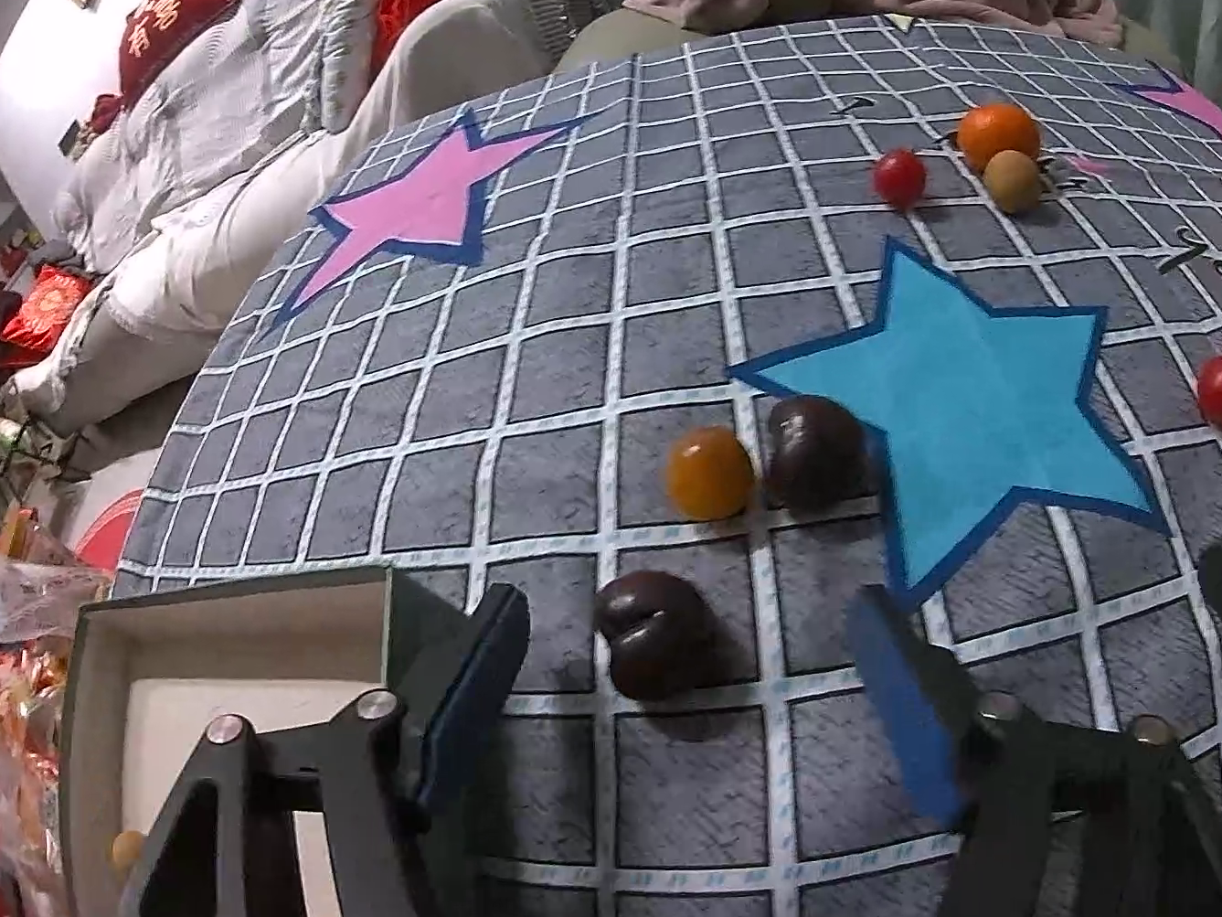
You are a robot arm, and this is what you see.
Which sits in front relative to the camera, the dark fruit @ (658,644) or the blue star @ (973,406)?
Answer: dark fruit
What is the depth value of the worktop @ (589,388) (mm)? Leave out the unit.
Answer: 179
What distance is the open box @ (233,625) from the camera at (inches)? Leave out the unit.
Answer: 5.1
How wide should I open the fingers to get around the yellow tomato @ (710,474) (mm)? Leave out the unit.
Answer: 21
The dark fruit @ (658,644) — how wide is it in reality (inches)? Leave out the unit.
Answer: 1.0
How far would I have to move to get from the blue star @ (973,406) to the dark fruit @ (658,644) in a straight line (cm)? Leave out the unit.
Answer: 10.8
